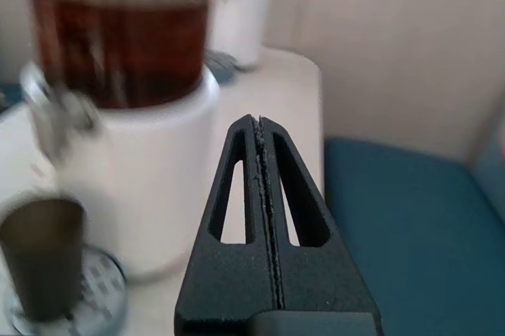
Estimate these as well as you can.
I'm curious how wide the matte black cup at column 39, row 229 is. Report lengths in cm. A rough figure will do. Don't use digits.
Six centimetres
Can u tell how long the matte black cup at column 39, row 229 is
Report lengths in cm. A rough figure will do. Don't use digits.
Twelve centimetres
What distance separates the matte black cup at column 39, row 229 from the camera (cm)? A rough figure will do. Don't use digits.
Thirty-six centimetres
